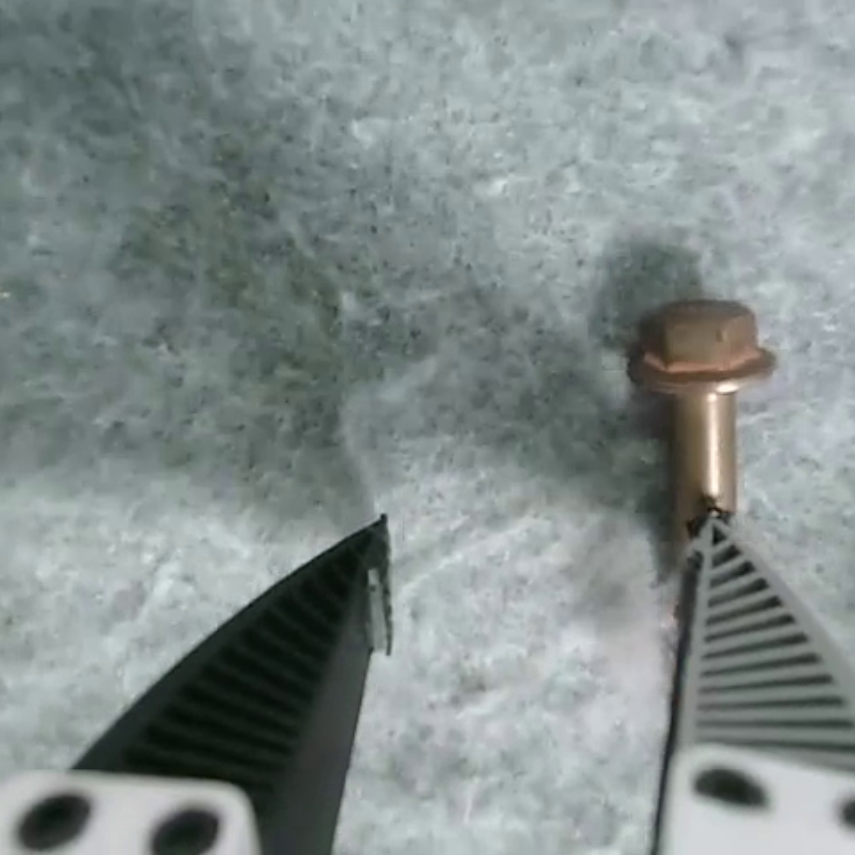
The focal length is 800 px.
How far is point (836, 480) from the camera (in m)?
0.134
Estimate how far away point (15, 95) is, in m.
0.114
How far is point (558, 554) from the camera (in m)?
0.133
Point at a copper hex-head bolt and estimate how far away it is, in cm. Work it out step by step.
Location: (699, 351)
Edges: (685, 301), (737, 499)
Apparent size = sqrt((737 - 685)^2 + (499 - 301)^2) = 205 px
True size: about 3.2 cm
Depth = focal length * true size / apparent size = 800 * 3.2 / 205 = 12.5 cm
